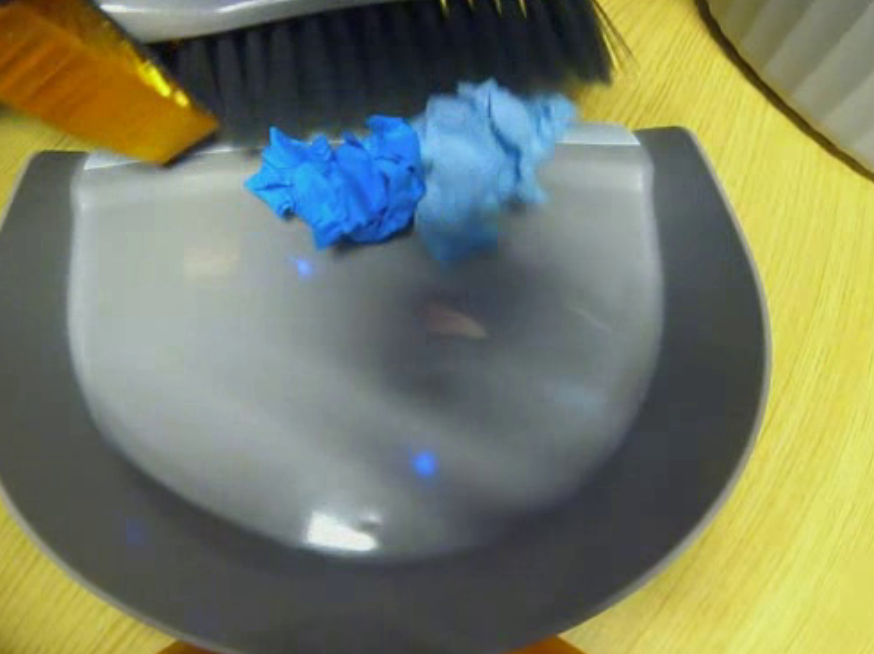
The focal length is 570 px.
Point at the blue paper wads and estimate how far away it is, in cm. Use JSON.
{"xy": [402, 177], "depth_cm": 16.6}
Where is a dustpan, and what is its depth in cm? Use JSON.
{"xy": [357, 405], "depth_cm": 16.7}
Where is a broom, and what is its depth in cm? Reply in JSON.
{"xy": [373, 18], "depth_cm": 15.0}
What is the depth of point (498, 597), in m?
0.121
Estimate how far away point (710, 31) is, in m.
0.221
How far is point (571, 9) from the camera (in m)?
0.146
